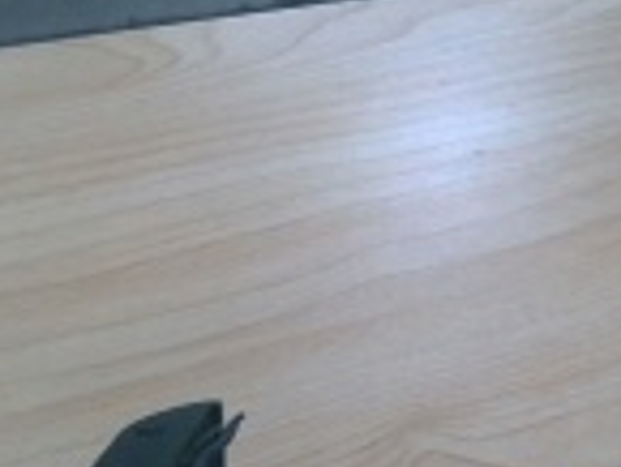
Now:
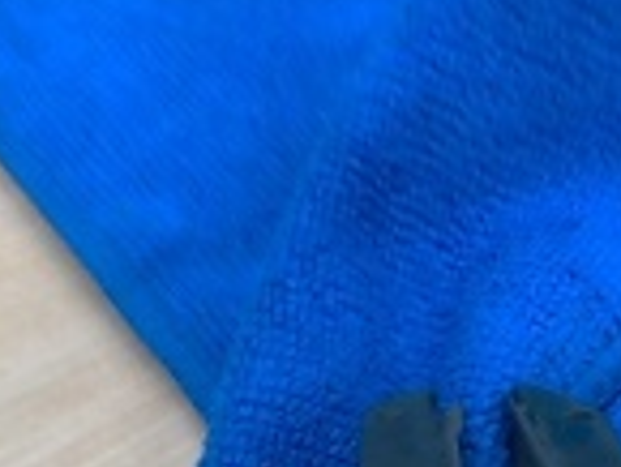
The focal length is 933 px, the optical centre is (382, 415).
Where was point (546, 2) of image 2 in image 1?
out of view
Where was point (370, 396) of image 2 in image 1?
out of view
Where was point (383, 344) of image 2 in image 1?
out of view
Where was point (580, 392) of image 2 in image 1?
out of view
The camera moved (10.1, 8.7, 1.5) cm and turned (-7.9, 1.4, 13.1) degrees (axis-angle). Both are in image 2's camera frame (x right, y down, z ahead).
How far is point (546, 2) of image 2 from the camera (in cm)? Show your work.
Match in image 1: out of view, so can't triangulate
Estimated depth ≈ 10.6 cm
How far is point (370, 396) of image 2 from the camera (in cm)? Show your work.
Match in image 1: out of view, so can't triangulate
Estimated depth ≈ 10.1 cm
